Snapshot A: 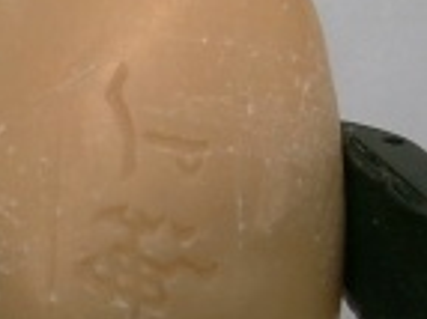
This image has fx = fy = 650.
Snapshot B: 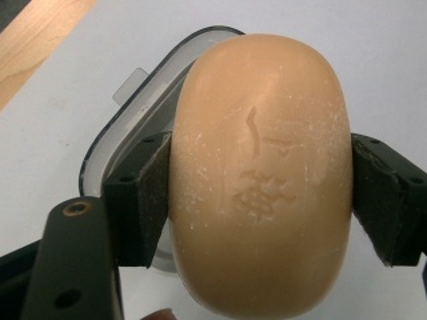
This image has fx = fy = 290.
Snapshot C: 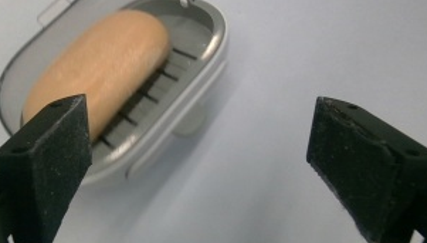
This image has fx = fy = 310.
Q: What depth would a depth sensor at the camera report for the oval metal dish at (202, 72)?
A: ~17.6 centimetres.
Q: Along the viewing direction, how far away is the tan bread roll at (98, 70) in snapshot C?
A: ~16.2 centimetres.
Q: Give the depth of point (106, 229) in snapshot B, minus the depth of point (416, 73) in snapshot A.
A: -9.8 centimetres.
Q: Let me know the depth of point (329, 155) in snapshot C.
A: ~10.2 centimetres.
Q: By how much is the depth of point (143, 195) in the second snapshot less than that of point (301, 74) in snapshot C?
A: 15.5 centimetres.
